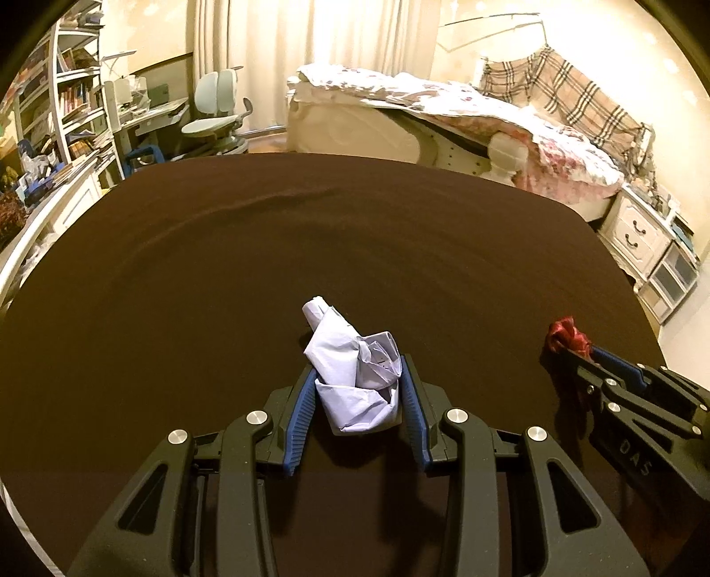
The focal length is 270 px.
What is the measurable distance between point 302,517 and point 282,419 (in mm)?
55

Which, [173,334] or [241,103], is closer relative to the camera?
[173,334]

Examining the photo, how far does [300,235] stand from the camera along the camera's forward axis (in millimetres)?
204

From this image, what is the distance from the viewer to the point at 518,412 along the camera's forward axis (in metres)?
0.121

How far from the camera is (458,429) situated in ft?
0.227

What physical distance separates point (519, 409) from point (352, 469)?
95 mm

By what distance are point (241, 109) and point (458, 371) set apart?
239.7 centimetres

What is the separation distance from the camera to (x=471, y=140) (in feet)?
1.687

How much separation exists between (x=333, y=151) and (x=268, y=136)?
1431mm

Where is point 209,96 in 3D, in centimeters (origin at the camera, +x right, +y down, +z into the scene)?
(-114.5, -156.9, 144.2)

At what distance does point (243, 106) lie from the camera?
65.37 inches

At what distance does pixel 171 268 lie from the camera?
0.173 meters

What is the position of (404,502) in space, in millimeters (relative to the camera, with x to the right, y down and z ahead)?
(21, 89, 93)

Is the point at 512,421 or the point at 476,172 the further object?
the point at 476,172

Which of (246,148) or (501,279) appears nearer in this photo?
(501,279)

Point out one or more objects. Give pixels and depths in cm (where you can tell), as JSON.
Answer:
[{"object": "white nightstand", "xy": [638, 235]}, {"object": "red ribbon", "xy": [565, 337], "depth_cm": 13.7}, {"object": "crumpled white paper", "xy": [350, 373], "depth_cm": 10.9}, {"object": "dark brown table", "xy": [222, 266], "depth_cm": 17.7}, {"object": "desk chair", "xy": [217, 116], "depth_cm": 161.2}, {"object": "floral cover", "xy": [465, 111], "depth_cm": 47.7}]

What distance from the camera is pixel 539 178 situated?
1.855 ft

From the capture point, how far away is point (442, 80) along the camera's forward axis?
2.259 m
